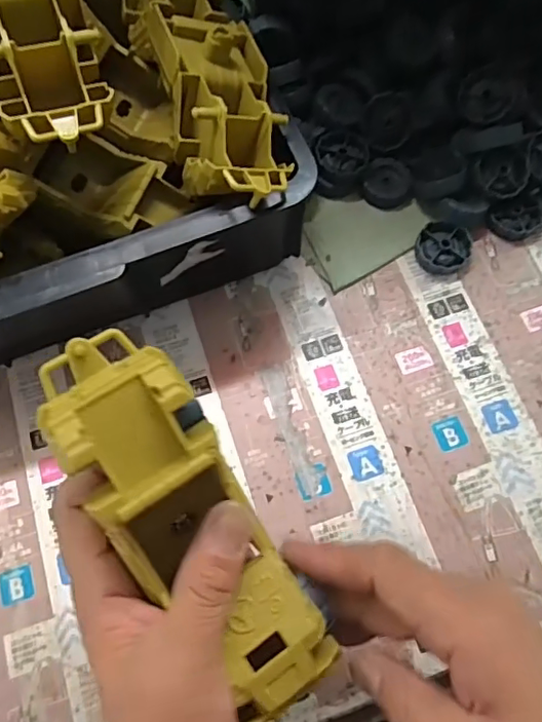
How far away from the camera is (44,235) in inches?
14.25

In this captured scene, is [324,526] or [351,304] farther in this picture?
[351,304]

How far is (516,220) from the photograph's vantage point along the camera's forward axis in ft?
1.38

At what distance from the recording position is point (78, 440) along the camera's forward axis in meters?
0.20

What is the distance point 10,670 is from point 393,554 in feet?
0.80

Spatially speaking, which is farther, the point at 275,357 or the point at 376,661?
the point at 275,357

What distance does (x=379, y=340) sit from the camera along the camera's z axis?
0.40 m

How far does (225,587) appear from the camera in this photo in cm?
21.6

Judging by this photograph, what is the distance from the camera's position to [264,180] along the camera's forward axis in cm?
30.5

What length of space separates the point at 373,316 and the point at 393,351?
3.0 centimetres

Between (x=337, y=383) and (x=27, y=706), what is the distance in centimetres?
26.6

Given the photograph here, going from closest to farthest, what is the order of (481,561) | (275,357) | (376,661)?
(376,661) < (481,561) < (275,357)

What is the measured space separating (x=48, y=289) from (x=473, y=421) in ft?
0.90

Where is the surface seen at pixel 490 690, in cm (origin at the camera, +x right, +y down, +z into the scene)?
(7.9, 11.8, 20.6)

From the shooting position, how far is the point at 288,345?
399 millimetres

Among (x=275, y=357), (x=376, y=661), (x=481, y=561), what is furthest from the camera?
(x=275, y=357)

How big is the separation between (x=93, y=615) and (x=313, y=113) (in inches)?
14.44

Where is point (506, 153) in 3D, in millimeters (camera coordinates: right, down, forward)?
(168, -148, 408)

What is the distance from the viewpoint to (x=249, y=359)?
15.58 inches

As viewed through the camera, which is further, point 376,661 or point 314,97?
point 314,97

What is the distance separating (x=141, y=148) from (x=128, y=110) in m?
0.04

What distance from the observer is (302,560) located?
26.2 cm

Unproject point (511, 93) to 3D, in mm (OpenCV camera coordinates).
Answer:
(176, -195, 418)
